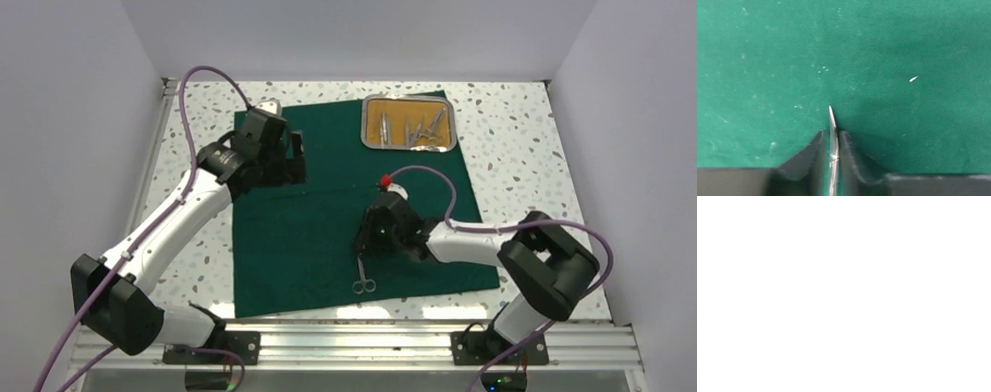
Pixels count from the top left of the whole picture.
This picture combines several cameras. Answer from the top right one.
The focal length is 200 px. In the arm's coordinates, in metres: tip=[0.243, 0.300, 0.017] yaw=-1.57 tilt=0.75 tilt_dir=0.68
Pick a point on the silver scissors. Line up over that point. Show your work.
Silver scissors: at (831, 140)
Spot straight below the gripper: (832, 136)
Offset right in the image: about 0.000 m
Offset up in the image: about -0.002 m
Image right, in the arm's axes = (cos(yaw), sin(yaw)) = (cos(-1.57), sin(-1.57)) = (0.001, -1.000)
Image up, in the arm's axes = (-sin(yaw), cos(yaw)) = (1.000, 0.001)
Move = offset right * image right + offset up * image up = 0.000 * (0.001, -1.000) + (-0.002) * (1.000, 0.001) = (-0.002, 0.000) m
New position = tip + move = (0.243, 0.300) + (-0.002, 0.000) = (0.241, 0.300) m
Distance to move = sqrt((-0.002)^2 + 0.000^2) = 0.002 m
Lined up before the move (within 0.02 m)? 0.002 < 0.02, so yes
